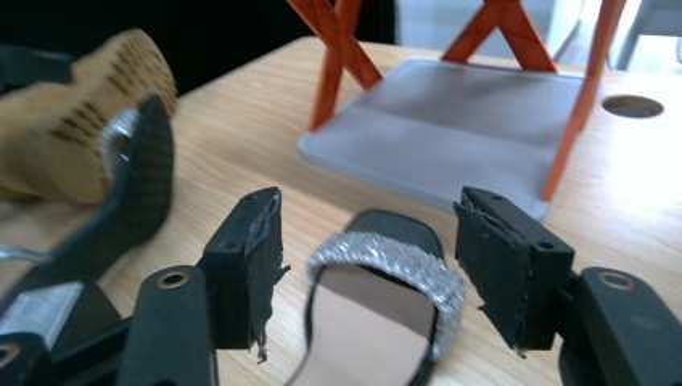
Input: What distance is the surface at column 449, row 274 from the camera at, in cm?
Output: About 18.4 centimetres.
Input: Could you check which is nearer to the camera, the surface at column 640, row 90 or the surface at column 259, row 243?
Output: That would be the surface at column 259, row 243.
Input: is the surface at column 386, row 222 behind the surface at column 351, row 171 depth-wise
Answer yes or no.
Output: no
